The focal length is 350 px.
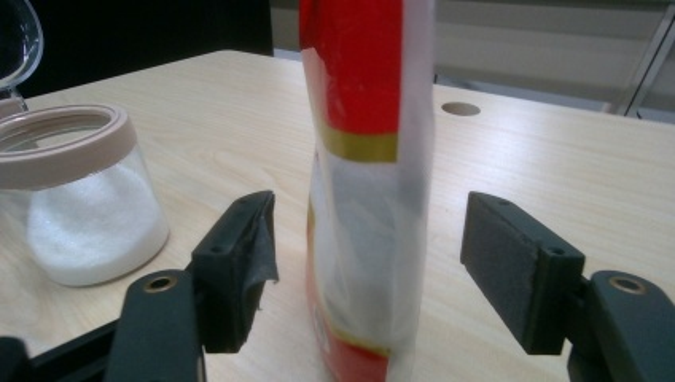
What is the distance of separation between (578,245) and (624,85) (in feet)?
3.579

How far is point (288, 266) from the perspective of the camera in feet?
0.745

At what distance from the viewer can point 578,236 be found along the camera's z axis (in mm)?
246

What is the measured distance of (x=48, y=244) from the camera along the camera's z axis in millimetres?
200

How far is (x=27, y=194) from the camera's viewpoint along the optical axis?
178 millimetres

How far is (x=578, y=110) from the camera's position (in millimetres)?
434

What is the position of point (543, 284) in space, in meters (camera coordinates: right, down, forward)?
(0.042, 0.019, 0.069)

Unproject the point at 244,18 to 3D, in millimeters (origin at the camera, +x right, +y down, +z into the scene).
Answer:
(-312, -582, 1159)

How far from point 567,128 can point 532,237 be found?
15.72 inches

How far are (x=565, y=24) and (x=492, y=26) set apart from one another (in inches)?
8.34

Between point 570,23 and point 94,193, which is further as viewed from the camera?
point 570,23

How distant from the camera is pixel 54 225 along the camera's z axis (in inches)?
7.54

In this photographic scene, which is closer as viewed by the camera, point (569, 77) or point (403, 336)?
point (403, 336)

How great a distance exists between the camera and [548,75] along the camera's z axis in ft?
3.681

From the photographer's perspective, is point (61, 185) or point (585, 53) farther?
point (585, 53)

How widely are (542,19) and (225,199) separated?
3.896ft

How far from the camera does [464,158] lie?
1.120ft

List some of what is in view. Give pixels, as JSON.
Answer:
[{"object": "bag", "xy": [370, 183]}]
